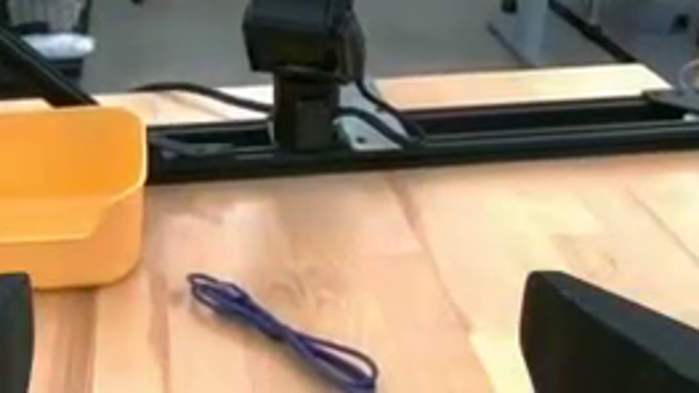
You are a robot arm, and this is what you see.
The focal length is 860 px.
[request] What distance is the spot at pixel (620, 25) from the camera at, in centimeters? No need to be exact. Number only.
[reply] 320
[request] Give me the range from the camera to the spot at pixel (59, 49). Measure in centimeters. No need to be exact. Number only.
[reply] 250
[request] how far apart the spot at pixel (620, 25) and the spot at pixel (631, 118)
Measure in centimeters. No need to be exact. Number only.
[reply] 256
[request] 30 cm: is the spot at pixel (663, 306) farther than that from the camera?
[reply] yes
